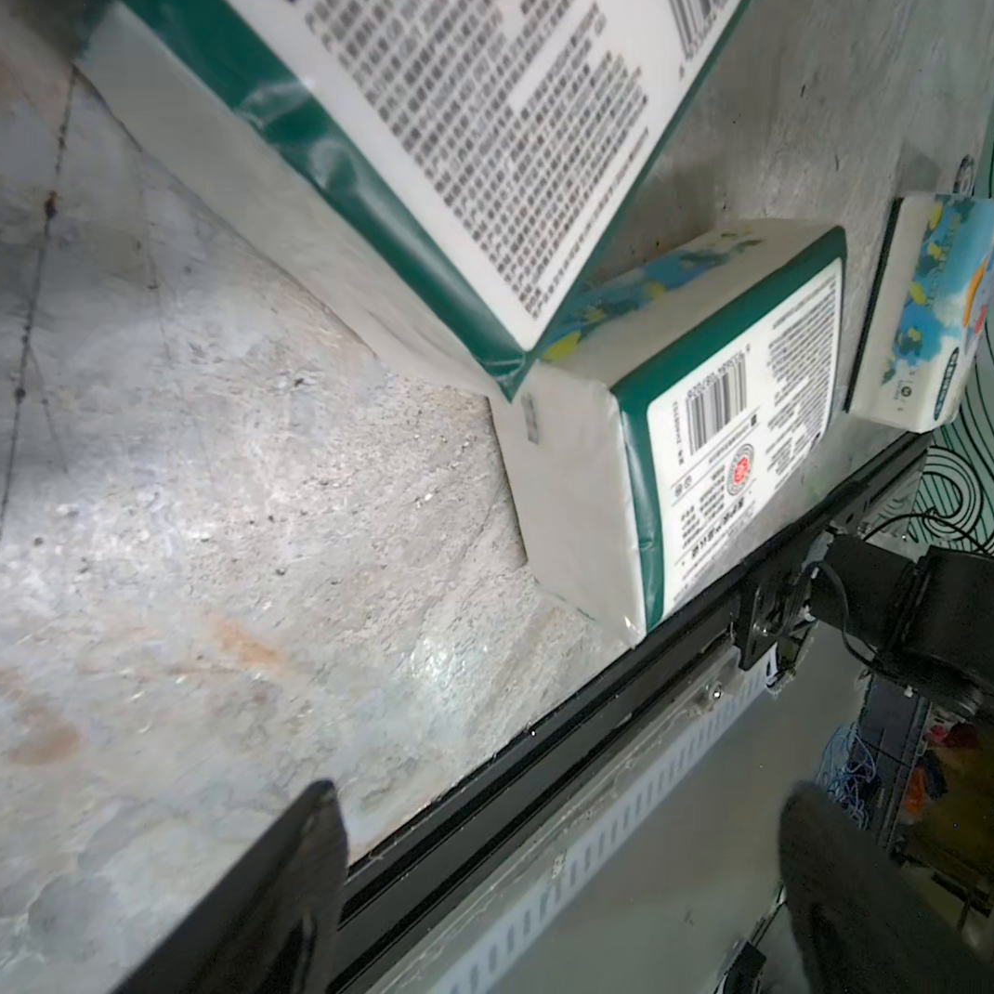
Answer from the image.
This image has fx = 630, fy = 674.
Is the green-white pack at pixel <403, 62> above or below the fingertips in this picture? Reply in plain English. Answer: In the picture, the green-white pack at pixel <403, 62> is above the fingertips.
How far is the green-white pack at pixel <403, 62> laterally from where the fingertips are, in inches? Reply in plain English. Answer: I need to move sideways to line up with the green-white pack at pixel <403, 62>, and the move is 1.0 inches left.
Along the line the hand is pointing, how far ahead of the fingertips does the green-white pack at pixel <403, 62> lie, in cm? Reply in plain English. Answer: The green-white pack at pixel <403, 62> lies ahead of the gripper tips, along the gripper axis, by 4.7 centimeters.
